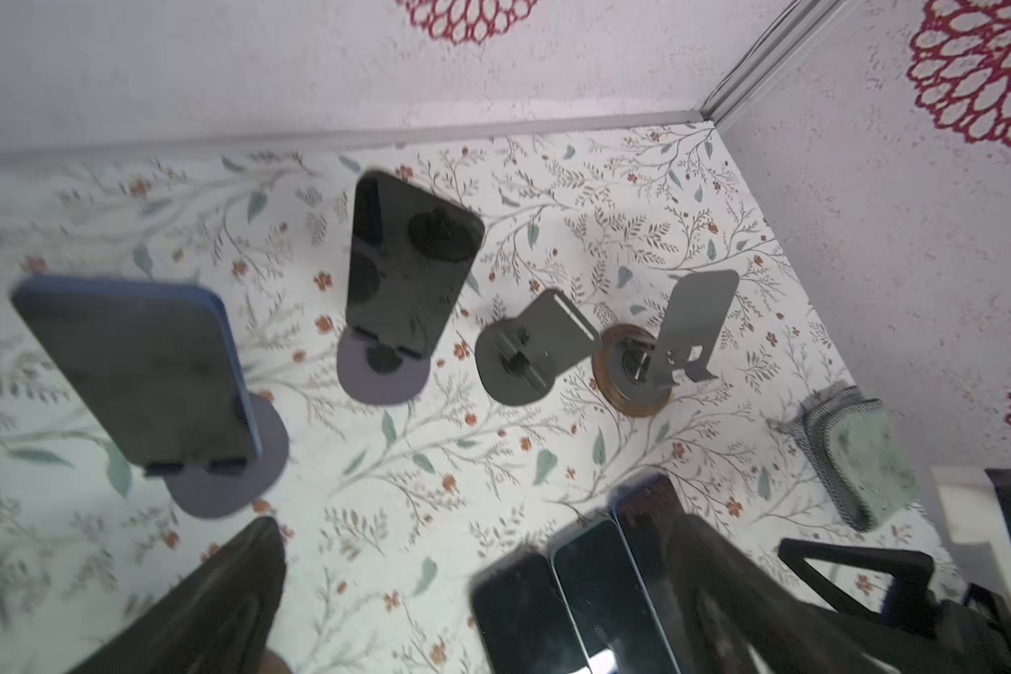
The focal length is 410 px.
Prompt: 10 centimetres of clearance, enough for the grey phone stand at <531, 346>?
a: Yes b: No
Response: a

